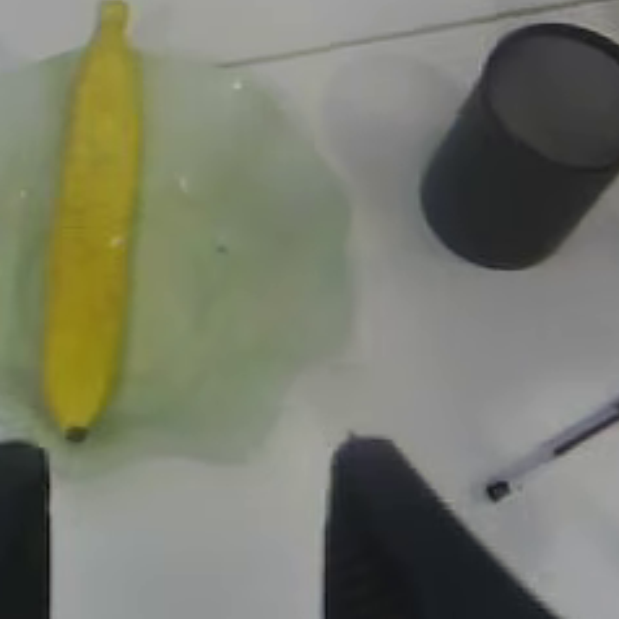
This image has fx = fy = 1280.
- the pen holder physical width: 7.6 cm.
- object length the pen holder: 12.6 cm.
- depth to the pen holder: 56.0 cm.
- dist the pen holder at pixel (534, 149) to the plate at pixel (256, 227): 13.9 cm.
